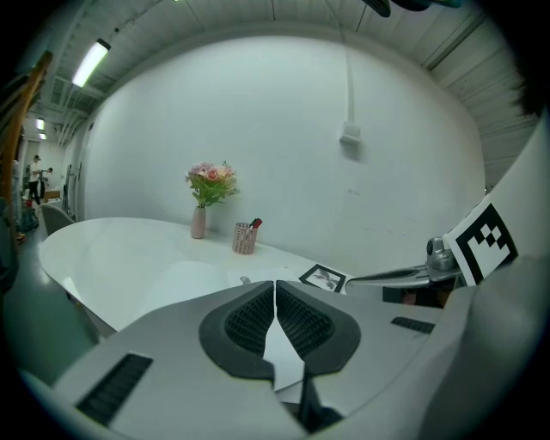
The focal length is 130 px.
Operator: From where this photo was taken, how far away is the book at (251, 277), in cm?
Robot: Around 30.3 cm.
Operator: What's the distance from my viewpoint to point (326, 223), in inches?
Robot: I'd say 22.3 in.
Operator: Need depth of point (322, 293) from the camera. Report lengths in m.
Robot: About 0.083 m.
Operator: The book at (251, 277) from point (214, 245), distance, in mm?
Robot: Around 245 mm.
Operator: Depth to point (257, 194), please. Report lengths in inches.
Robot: About 22.6 in from the camera.
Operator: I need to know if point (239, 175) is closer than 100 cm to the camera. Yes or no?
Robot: Yes.
